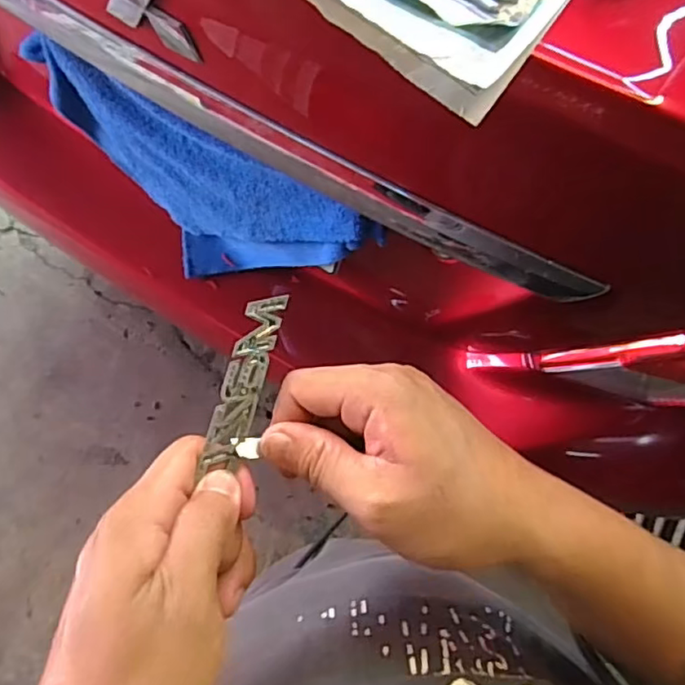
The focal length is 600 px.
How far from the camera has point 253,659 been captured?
12.47 inches

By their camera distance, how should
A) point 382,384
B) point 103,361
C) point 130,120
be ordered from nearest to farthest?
point 382,384
point 130,120
point 103,361

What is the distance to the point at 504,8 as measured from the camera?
1.141 feet

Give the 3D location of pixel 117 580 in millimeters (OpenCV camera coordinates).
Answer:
(-82, 86, 231)

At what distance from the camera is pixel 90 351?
142.6cm

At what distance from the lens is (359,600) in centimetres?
34.0

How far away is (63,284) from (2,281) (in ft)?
0.458

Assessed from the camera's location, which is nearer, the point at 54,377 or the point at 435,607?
the point at 435,607

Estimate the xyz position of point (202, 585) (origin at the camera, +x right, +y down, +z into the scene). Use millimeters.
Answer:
(-52, 90, 235)

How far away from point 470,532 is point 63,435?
4.174ft

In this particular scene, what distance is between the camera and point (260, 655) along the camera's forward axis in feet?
1.043

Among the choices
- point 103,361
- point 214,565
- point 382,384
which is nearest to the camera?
point 214,565

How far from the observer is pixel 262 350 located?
29.1cm

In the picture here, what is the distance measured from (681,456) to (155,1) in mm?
1104

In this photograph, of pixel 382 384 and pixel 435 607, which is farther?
pixel 435 607

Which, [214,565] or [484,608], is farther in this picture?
[484,608]

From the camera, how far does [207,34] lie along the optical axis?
0.466 metres

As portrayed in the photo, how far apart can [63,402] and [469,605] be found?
1.304 metres

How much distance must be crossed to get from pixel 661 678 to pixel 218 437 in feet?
0.761

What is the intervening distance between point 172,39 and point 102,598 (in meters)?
0.422

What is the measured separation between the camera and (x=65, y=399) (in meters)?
1.433

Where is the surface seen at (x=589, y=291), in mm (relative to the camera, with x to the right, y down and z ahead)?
(202, -42, 478)

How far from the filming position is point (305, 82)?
512mm
